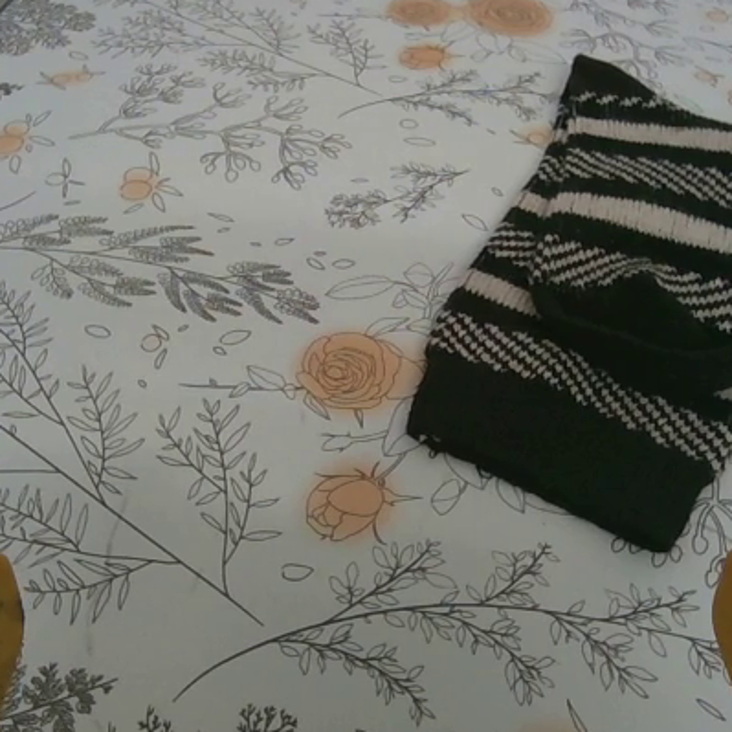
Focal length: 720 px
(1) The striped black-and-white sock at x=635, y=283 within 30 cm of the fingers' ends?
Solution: Yep
